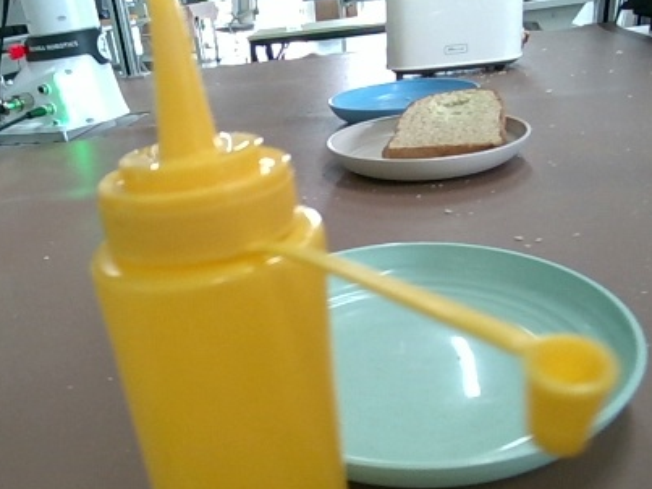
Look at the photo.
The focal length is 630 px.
The spot at x=154, y=41 sits 10 cm from the camera.
Ranking the spot at x=256, y=149 and the spot at x=537, y=62 by depth, the farther comes out as the spot at x=537, y=62.
From the lens, the spot at x=254, y=310 is about 11 cm away.
The distance from the camera to the spot at x=123, y=334 is 11 cm.
The spot at x=405, y=259 sits 38 cm from the camera.
The image puts the spot at x=300, y=408 at a depth of 12 cm.
The estimated distance from the spot at x=123, y=334 to the spot at x=405, y=259 is 28 cm.
